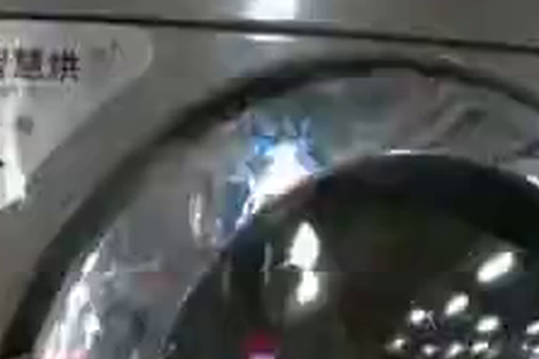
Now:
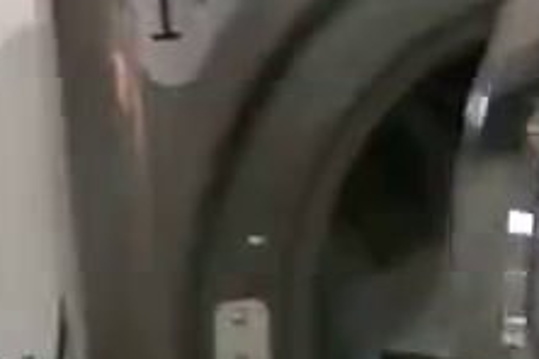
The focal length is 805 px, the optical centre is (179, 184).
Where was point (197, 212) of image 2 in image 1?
[0, 336]
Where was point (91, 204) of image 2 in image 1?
out of view
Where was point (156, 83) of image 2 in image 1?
out of view
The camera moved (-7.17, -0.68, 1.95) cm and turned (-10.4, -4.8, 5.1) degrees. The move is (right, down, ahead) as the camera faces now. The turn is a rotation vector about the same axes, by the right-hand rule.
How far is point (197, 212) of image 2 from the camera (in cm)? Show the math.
Same point in image 1: (0, 336)
Lens distortion: small
Without the rotation = (0, 336) rotated by (10.4, 4.8, -5.1) degrees = (80, 199)
Disparity in x = 80 - 197 = -117 px
Pixels from centre = 80 - 179 = -99 px
Depth = (focal length · move right - pixels from centre · move ahead) / disparity = (805 · (-7.17) - (-99) · 1.95) / (-117) = (-5771.85 - (-193.05)) / (-117) = -5578.8 / (-117) = 47.7 cm
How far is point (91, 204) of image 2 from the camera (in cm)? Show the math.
Same point in image 1: out of view, so can't triangulate
Estimated depth ≈ 48.3 cm
